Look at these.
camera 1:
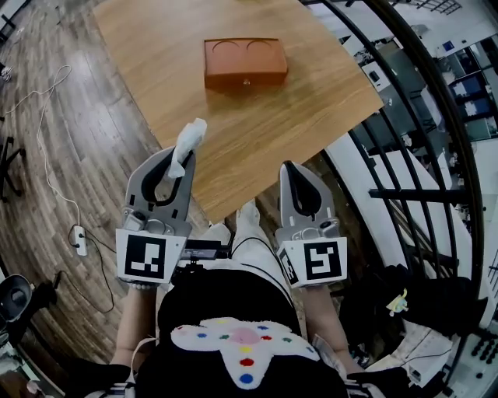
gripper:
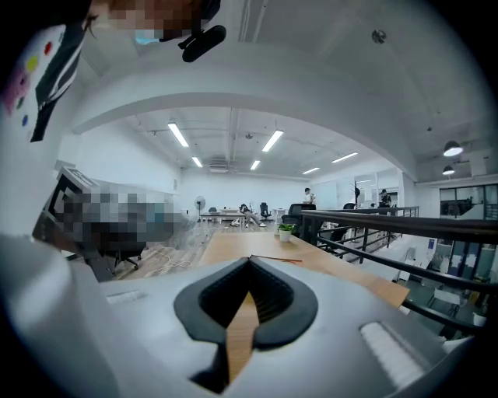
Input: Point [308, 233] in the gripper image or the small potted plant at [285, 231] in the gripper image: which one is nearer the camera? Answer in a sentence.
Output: The small potted plant at [285, 231] in the gripper image is in front.
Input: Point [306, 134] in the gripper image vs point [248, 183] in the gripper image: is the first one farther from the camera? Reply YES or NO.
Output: NO
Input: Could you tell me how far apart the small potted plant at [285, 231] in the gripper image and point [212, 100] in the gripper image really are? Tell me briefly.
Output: Best guess: 1.53 m.
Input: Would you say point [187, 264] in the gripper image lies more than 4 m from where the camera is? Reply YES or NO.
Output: NO
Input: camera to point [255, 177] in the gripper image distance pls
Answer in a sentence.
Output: I'd say 6.28 m.
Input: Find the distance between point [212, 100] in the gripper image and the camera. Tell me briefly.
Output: Approximately 1.03 m.
